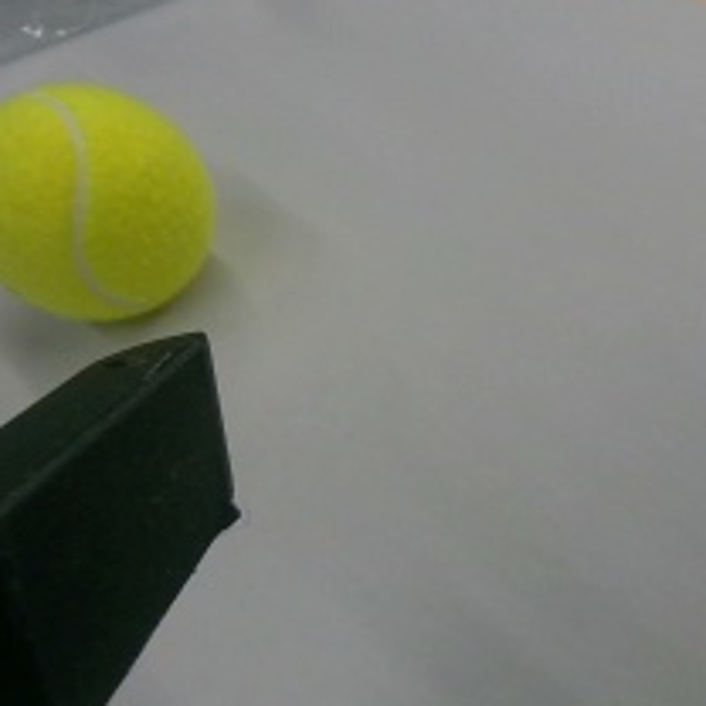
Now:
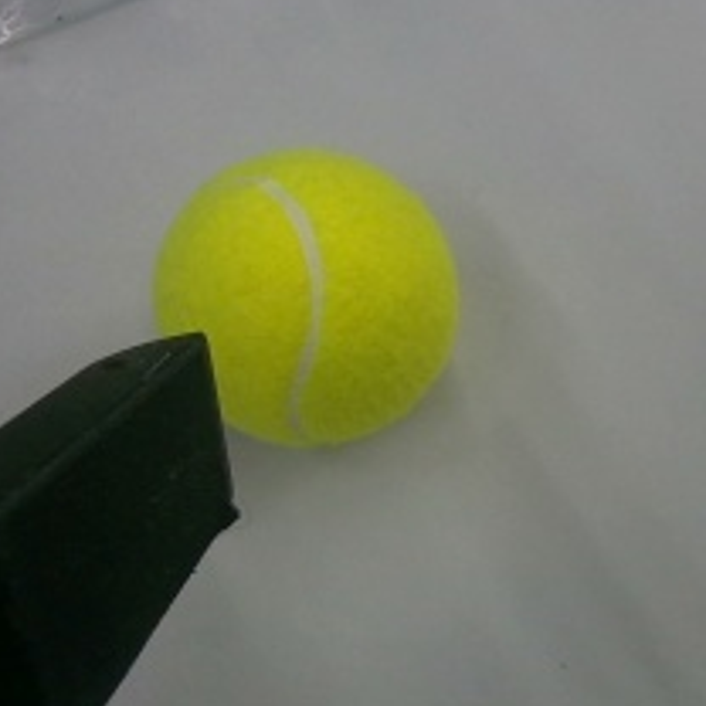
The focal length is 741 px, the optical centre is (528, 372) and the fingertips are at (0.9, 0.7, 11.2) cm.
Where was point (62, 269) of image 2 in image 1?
out of view
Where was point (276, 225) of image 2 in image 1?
[47, 122]
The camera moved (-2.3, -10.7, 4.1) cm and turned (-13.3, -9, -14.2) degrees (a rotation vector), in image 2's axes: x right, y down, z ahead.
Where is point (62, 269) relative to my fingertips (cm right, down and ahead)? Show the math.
Same point in image 1: out of view, so can't triangulate
Estimated depth ≈ 20.8 cm
Right of the camera = (x - centre x) · depth / focal length = (62 - 528) · 20.8 / 741 = -13.1 cm
Down from the camera = (y - centre y) · depth / focal length = (269 - 372) · 20.8 / 741 = -2.9 cm
Offset = (right, down, depth) - fingertips = (-13.1, -2.9, 20.8) - (0.9, 0.7, 11.2) = (-14.0, -3.6, 9.6) cm
Would closing now pinch that exact spot? no
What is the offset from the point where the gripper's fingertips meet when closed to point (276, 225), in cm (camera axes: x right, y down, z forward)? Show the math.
Same point in image 1: (47, 122)
Lens distortion: small
Corrected for the turn = (47, 122) rotated by (13.3, 9, 14.2) degrees = (247, -164)
Shift in y = -164 - 225 = -389 px
Pixels from centre = -164 - 372 = -536 px
Depth = (focal length · move down - pixels from centre · move ahead) / shift = (741 · (-10.7) - (-536) · 4.1) / (-389) = (-7928.7 - (-2197.6)) / (-389) = -5731.1 / (-389) = 14.7 cm
Right of the camera = (x - centre x) · depth / focal length = (276 - 528) · 14.7 / 741 = -5.0 cm
Down from the camera = (y - centre y) · depth / focal length = (225 - 372) · 14.7 / 741 = -2.9 cm
Offset = (right, down, depth) - fingertips = (-5.0, -2.9, 14.7) - (0.9, 0.7, 11.2) = (-5.9, -3.6, 3.5) cm
Would closing now pinch that exact spot? no
